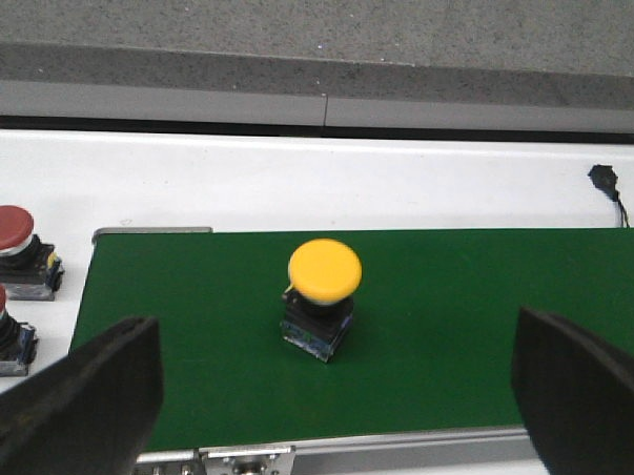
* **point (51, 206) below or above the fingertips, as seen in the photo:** above
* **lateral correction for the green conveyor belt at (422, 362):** right
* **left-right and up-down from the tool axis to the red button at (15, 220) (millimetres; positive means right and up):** (-210, -43)
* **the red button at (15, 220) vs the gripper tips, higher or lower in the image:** higher
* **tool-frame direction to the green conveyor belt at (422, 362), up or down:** down
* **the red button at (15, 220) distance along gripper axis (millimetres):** 233
